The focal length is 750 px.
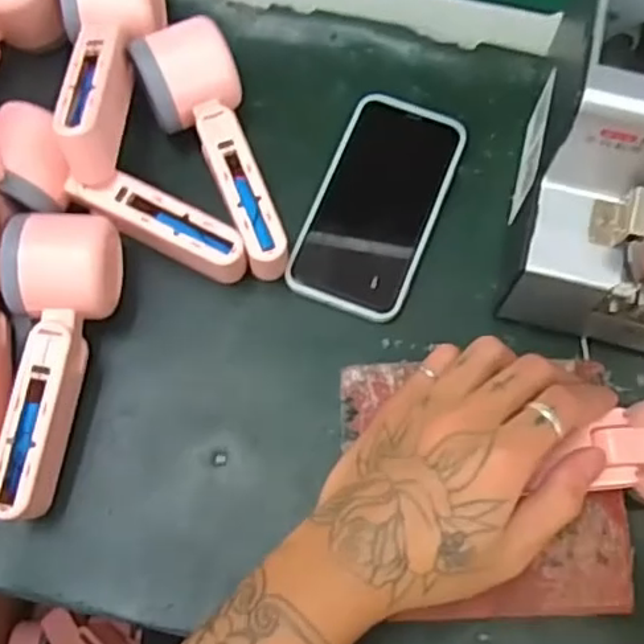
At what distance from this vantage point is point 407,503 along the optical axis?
33.1cm

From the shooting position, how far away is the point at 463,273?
456 mm

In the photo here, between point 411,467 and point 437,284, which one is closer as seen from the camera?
point 411,467

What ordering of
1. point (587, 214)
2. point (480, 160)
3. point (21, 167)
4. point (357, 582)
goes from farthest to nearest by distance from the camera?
point (480, 160), point (21, 167), point (587, 214), point (357, 582)

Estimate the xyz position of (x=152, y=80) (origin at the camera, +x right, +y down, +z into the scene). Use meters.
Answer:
(-0.100, -0.144, 0.451)

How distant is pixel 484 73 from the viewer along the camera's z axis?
19.74 inches

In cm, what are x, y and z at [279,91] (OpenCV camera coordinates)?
(-2.8, -15.9, 52.0)

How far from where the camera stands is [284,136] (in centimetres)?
51.8

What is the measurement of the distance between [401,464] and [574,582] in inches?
4.59

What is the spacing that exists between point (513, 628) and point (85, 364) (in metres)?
0.281

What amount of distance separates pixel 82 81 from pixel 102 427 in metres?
0.198

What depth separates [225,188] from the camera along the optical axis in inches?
17.40

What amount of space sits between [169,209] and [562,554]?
0.939ft

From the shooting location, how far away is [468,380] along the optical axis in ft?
1.170

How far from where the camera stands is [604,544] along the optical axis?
1.232ft

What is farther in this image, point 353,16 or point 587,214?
point 353,16

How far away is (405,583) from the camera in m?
0.330

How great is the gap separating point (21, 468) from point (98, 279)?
0.107 m

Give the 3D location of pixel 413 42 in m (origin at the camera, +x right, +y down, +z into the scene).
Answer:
(0.063, -0.190, 0.508)

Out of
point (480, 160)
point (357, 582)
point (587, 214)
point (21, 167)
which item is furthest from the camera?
point (480, 160)

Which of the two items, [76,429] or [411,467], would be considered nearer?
[411,467]

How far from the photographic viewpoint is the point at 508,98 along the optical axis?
1.637ft

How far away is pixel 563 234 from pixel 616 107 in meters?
0.073
